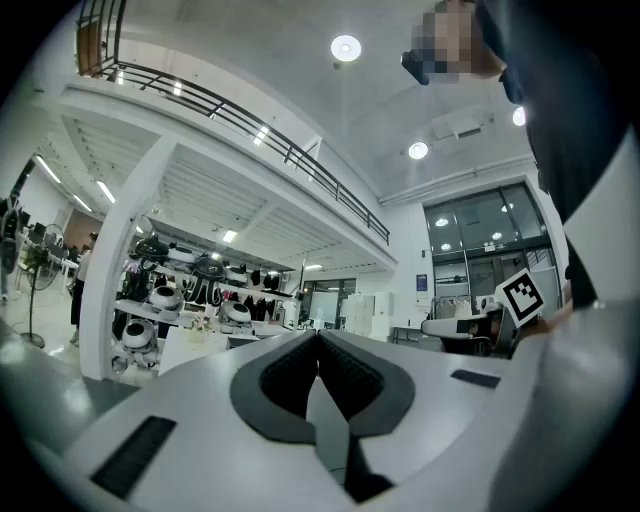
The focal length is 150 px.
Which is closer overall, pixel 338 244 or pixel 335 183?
pixel 335 183

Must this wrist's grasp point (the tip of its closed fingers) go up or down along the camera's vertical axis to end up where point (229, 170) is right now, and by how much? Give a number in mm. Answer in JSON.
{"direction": "up", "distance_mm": 1025}

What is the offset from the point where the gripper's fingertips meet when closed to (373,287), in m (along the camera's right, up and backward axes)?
(1.714, -0.881, -4.329)

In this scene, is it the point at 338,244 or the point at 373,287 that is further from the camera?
the point at 373,287

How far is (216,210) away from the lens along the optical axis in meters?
2.666

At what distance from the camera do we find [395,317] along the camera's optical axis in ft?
12.206

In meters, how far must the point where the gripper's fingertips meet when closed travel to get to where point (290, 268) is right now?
1.863

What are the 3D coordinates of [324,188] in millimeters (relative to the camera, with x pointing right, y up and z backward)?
(137, 1356, -2817)

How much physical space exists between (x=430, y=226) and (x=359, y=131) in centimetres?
343.3

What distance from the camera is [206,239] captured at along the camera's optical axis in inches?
53.59

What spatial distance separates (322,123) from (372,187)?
2440 mm

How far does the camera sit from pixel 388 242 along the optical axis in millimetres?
4577

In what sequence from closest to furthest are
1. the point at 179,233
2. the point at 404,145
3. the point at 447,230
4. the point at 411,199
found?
the point at 179,233 < the point at 404,145 < the point at 447,230 < the point at 411,199

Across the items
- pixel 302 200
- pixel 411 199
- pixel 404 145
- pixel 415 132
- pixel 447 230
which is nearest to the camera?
pixel 302 200

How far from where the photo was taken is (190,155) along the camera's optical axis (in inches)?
45.54

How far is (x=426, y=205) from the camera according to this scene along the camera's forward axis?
4.221 m

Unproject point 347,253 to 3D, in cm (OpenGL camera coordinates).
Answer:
(81.5, 10.1, -405.1)

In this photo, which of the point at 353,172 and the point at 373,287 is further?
the point at 373,287

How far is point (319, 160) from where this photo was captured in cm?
305.3

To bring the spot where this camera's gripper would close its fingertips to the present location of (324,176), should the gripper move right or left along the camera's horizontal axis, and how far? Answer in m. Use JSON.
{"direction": "right", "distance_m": 0.133}

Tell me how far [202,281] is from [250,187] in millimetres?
1228

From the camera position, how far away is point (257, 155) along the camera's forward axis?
1508mm

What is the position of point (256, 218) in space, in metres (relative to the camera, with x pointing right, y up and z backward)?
(-1.079, 0.687, -2.522)

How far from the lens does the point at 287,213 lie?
258.4 centimetres

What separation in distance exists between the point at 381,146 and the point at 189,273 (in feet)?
15.179

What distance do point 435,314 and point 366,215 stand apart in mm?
3087

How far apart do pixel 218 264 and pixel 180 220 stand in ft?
9.522
